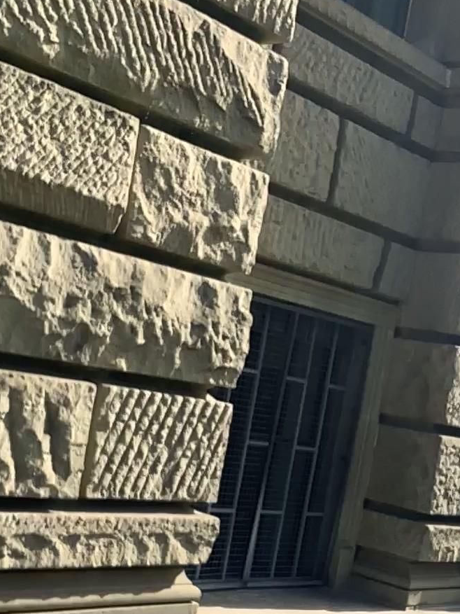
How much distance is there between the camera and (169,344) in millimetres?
4609

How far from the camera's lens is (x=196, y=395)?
4.79 m

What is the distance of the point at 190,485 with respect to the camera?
4.80 meters

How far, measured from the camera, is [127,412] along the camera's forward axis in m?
4.48

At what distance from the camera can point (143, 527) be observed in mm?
4583

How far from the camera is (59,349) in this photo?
4.22 m

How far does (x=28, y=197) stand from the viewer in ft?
13.4
